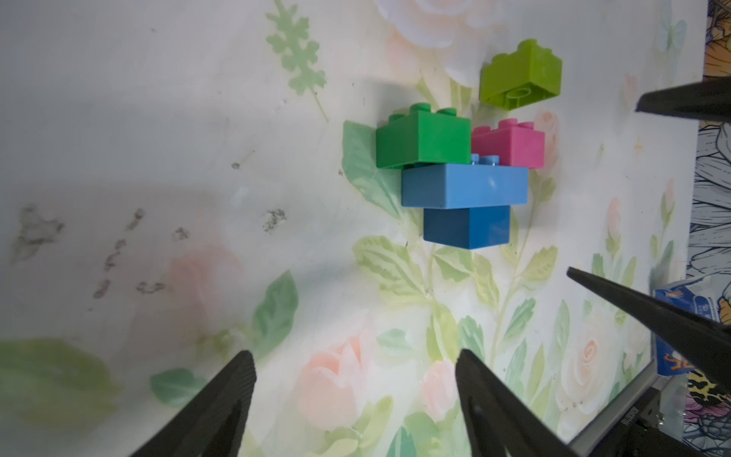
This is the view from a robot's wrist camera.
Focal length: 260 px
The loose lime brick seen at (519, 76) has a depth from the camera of 0.147 m.
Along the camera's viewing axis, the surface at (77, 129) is 0.081 m out.
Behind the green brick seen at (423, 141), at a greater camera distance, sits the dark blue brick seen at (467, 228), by 0.022 m.
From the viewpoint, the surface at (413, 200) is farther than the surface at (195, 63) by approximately 0.041 m.
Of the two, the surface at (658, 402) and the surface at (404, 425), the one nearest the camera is the surface at (404, 425).
